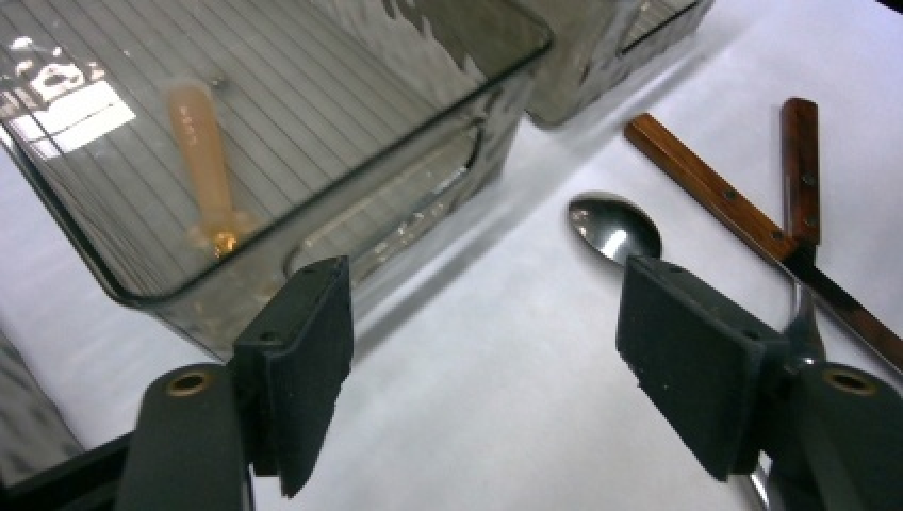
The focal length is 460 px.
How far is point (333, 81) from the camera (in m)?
0.238
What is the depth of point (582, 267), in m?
0.208
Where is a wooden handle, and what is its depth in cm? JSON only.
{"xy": [712, 192], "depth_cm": 22.3}
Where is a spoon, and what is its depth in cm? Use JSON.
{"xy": [610, 222], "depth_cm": 21.4}
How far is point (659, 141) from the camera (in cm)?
23.4
